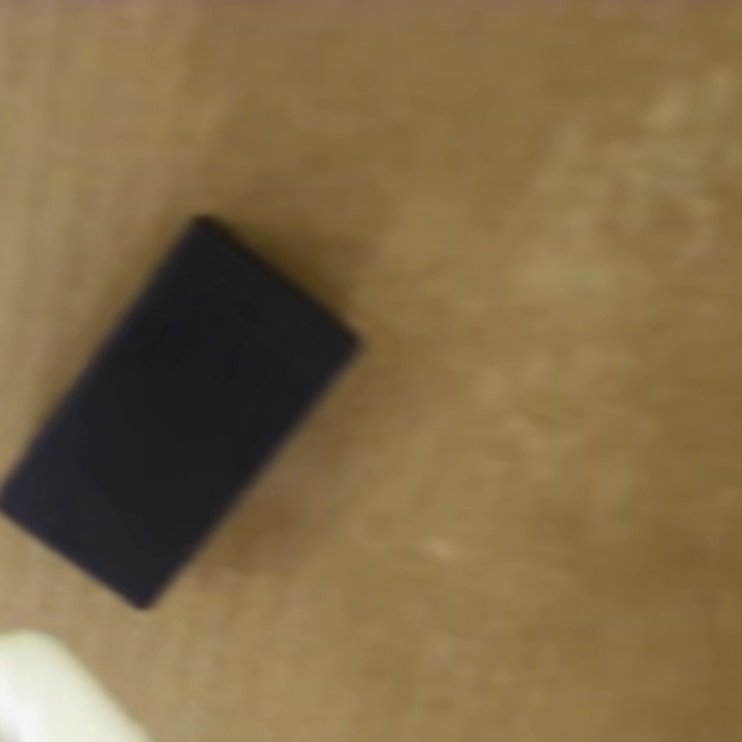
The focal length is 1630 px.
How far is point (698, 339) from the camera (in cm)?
19.9
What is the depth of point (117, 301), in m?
0.191
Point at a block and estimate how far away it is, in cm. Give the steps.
Location: (178, 410)
Opposite edges: (66, 557), (284, 274)
Size in the image = √((284 - 66)² + (557 - 274)²) = 357 px
Physical size ≈ 4.0 cm
Depth = focal length × physical size / size in the image = 1630 × 4.0 / 357 = 18.3 cm
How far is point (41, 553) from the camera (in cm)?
19.4
